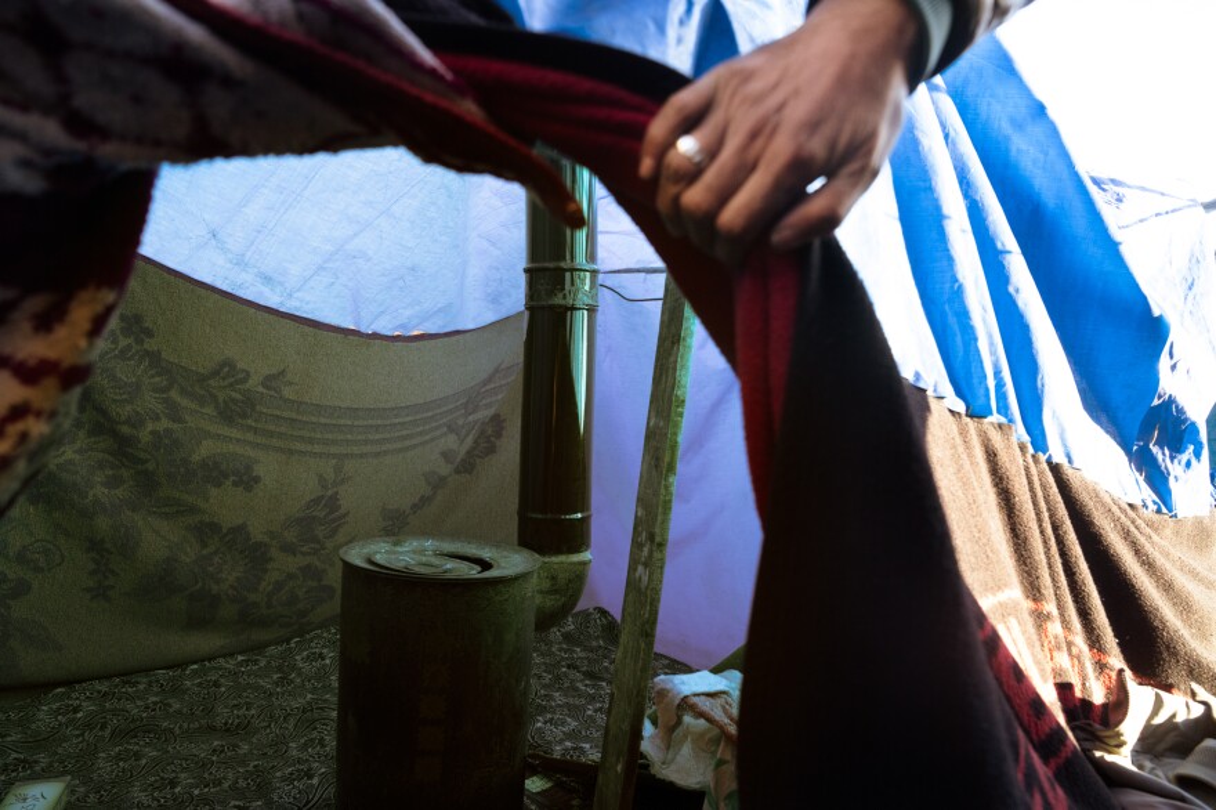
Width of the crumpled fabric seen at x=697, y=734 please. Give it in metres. About 0.138 metres, judging by the image.
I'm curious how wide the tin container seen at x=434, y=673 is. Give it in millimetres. Around 266 millimetres across.
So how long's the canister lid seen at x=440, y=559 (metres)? Roughly 0.305 metres at its longest.
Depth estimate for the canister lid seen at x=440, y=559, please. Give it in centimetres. I'd say 139.3 centimetres.
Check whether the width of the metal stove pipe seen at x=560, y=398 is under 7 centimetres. No.
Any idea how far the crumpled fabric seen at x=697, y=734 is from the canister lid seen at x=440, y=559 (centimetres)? I'd say 46.1 centimetres.
